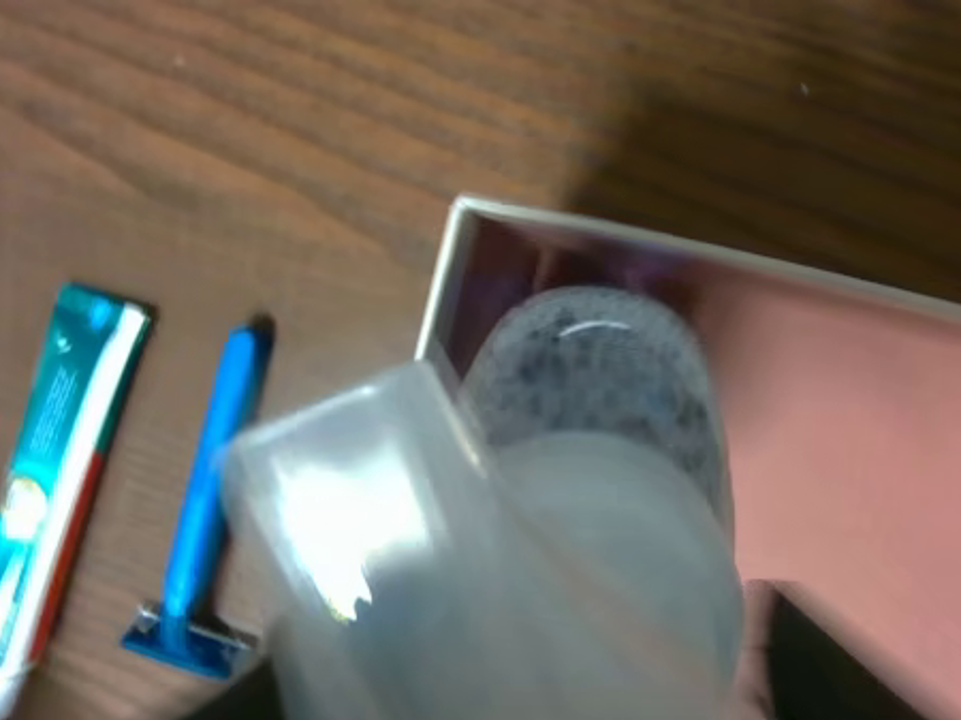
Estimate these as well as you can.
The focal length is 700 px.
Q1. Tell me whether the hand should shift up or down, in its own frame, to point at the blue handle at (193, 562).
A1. The gripper should go down.

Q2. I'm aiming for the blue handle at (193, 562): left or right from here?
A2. Left, judging by the image.

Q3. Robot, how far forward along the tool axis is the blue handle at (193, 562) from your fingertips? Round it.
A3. Around 10 cm forward.

